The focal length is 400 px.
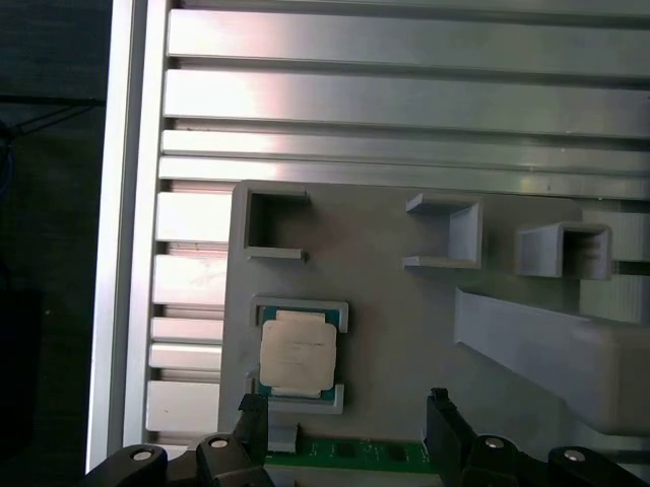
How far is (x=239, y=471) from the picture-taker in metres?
0.086

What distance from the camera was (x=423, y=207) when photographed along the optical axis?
22.5cm

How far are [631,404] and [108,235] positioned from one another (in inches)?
10.58

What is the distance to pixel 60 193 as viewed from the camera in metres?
1.125

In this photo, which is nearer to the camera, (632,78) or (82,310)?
(632,78)

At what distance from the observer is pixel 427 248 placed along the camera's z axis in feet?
0.813

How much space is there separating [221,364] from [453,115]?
214 millimetres

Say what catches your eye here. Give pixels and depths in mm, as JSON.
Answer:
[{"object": "green strip", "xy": [366, 447], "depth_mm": 236}]

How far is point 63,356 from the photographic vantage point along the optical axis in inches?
43.45

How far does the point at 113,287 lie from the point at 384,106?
208 millimetres

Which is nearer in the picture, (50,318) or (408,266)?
(408,266)

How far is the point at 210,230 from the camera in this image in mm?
256

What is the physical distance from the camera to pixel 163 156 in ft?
0.847

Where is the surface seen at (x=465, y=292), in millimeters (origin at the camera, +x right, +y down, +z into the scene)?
(85, 27, 239)

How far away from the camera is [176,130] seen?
0.258 meters

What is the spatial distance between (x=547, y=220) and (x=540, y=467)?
0.183 metres

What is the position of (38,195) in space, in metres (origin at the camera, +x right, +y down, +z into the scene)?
(-0.804, -0.148, 1.125)

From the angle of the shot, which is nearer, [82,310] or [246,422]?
[246,422]
